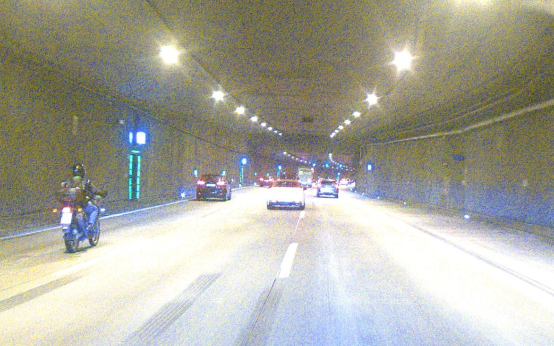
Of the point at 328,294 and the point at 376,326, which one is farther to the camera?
the point at 328,294

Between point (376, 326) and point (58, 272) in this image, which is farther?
point (58, 272)

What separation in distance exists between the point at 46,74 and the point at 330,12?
11453 mm

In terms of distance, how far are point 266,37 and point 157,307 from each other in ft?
42.8

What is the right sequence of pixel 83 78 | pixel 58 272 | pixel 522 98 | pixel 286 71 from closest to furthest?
pixel 58 272
pixel 522 98
pixel 286 71
pixel 83 78

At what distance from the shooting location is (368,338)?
7475mm

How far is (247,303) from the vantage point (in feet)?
31.6

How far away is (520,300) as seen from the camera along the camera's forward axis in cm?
966

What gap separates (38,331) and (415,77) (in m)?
19.7

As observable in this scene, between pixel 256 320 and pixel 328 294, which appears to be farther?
pixel 328 294

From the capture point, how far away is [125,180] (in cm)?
3798

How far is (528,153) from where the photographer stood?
24388mm

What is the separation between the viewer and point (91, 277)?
1214 cm

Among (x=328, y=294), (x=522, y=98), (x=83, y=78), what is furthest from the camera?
(x=83, y=78)

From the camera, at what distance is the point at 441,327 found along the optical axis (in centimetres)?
788

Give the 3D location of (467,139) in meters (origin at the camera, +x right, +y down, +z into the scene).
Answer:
(8.67, -1.46, 34.14)

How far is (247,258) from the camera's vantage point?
1510cm

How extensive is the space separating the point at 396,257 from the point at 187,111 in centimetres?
3557

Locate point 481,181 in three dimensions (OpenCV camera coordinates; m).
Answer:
(8.50, 0.32, 31.08)

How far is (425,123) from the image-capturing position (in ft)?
149

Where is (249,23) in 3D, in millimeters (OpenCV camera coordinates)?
(-732, -3775, 20431)

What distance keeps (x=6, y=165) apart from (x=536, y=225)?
1614 centimetres

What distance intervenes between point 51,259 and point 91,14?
26.7 feet
